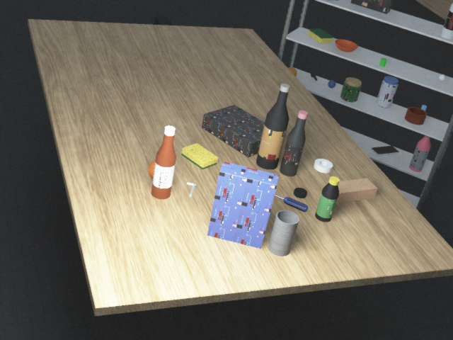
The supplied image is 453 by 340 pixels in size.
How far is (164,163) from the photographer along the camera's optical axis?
1.95 meters

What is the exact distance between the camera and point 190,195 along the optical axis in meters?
2.05

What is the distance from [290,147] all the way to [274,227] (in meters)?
0.42

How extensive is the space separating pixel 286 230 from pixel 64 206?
4.618ft

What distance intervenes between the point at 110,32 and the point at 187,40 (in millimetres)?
362

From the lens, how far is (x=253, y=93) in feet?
9.08

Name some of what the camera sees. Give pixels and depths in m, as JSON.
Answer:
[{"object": "sponge", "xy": [199, 156], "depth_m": 2.215}, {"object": "screwdriver", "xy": [294, 203], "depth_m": 2.086}]

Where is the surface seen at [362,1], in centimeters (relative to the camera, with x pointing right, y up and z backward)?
(64.0, 79.0, -311.2)

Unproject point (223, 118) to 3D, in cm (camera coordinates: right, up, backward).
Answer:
(-1.2, 18.6, -240.6)

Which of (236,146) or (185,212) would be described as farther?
(236,146)

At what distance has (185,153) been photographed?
87.96 inches

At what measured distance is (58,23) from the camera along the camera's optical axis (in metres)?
3.06

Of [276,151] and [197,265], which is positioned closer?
[197,265]

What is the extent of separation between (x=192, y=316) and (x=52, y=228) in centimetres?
73.8

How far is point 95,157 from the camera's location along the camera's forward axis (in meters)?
2.15

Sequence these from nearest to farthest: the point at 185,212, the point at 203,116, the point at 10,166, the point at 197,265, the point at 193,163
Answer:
the point at 197,265 → the point at 185,212 → the point at 193,163 → the point at 203,116 → the point at 10,166

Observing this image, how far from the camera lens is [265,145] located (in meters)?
2.23

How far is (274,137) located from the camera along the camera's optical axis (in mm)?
2203
